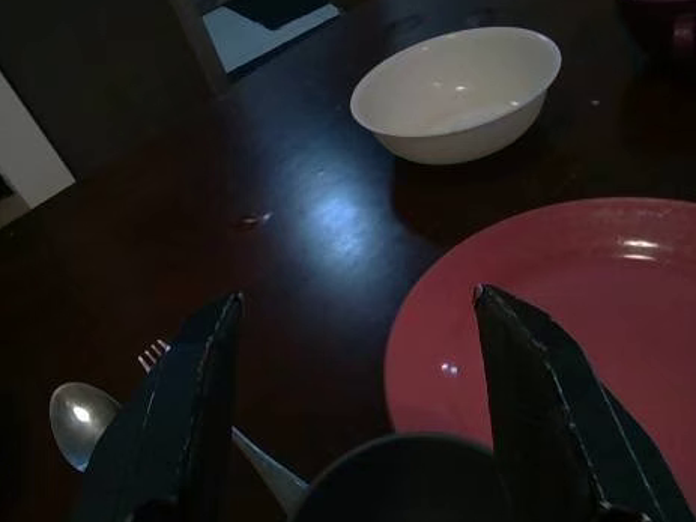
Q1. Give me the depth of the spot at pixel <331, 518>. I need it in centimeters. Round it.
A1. The camera is separated from the spot at pixel <331, 518> by 22 cm.

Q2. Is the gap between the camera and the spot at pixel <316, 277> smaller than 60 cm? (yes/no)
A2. Yes

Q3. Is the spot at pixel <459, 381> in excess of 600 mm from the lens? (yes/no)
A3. No

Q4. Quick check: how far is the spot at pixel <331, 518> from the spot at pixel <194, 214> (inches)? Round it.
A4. The straight-line distance between the spot at pixel <331, 518> and the spot at pixel <194, 214> is 13 in.

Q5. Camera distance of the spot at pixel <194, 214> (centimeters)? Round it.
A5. The estimated depth of the spot at pixel <194, 214> from the camera is 50 cm.

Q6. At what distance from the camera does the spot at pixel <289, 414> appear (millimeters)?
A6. The distance between the lens and the spot at pixel <289, 414> is 323 mm.

